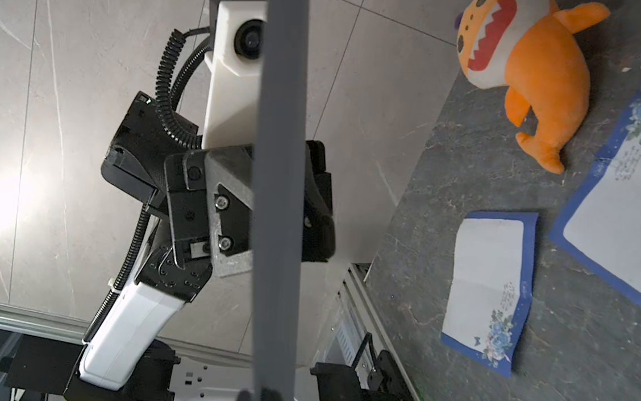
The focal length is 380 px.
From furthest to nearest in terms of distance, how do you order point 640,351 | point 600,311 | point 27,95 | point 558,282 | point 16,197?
point 16,197, point 27,95, point 558,282, point 600,311, point 640,351

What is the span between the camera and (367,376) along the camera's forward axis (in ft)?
2.225

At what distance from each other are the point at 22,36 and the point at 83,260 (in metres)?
0.386

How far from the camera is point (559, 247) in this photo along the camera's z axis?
436 millimetres

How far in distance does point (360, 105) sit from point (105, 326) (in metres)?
0.537

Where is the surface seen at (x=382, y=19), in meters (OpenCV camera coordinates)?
(0.100, -0.288, 0.665)

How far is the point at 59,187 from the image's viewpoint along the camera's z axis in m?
0.630

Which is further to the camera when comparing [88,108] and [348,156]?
[348,156]

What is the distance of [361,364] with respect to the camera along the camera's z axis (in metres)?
0.710

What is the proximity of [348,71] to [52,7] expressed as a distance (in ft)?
1.607

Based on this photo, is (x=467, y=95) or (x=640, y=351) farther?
(x=467, y=95)

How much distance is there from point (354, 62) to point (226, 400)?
0.537 m

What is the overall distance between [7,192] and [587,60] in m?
0.871

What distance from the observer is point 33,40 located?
21.17 inches

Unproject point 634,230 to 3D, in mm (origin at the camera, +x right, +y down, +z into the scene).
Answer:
(267, 23, 376)

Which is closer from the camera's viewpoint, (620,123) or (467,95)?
(620,123)

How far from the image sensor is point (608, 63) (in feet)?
1.418

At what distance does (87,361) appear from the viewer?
0.373 m

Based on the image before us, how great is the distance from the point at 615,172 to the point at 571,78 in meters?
0.098

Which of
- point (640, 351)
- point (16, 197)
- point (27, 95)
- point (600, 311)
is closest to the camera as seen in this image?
point (640, 351)

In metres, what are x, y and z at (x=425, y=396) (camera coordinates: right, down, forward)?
(0.140, 0.252, 0.562)

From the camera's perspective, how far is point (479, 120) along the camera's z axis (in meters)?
0.591

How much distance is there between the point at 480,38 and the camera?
19.19 inches
